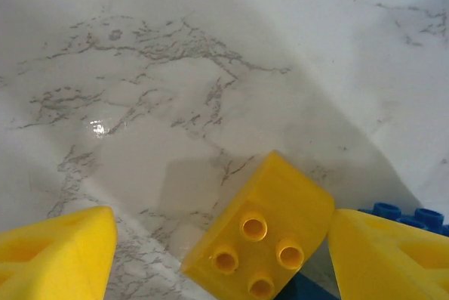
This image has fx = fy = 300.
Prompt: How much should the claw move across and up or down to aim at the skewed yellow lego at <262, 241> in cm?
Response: 1.4 cm right; 1.2 cm down

